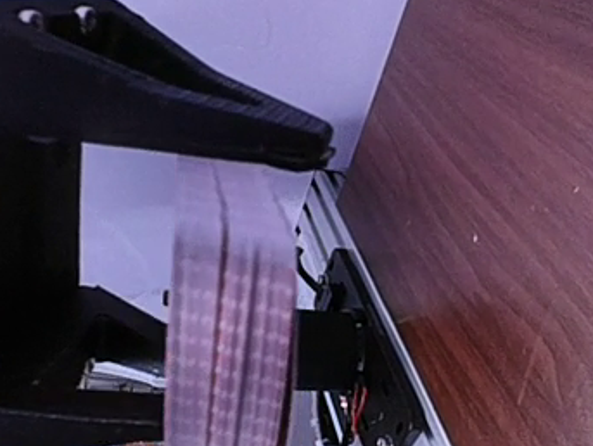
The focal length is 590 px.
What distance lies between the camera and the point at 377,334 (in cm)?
42.4

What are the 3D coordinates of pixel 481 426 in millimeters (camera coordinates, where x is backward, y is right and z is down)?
(-308, 104, 115)

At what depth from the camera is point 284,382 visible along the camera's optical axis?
81mm

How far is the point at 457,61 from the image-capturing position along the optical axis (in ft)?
1.242

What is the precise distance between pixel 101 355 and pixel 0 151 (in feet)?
0.234

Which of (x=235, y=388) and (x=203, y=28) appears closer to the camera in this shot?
(x=235, y=388)

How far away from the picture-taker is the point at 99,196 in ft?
1.915

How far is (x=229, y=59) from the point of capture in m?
0.525

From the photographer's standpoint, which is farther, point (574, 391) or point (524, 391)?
point (524, 391)

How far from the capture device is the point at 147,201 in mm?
598

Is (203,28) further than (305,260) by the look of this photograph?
No

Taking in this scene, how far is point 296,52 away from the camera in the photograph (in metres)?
0.532

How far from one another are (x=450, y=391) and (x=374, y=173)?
205mm

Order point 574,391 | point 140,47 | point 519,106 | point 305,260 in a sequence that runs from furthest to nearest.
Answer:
point 305,260 → point 519,106 → point 574,391 → point 140,47

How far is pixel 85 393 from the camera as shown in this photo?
13.1 centimetres

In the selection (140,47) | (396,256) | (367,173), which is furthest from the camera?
(367,173)

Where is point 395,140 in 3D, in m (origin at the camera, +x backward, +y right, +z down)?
(-0.454, 0.077, -0.064)

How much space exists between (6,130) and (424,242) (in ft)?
1.086

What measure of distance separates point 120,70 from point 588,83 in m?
0.240

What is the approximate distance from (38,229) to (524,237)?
24.3 cm

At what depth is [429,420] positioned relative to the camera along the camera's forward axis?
0.357 m

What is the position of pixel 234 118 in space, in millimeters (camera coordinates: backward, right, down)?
(-102, -11, -18)

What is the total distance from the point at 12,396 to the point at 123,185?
47.6 centimetres
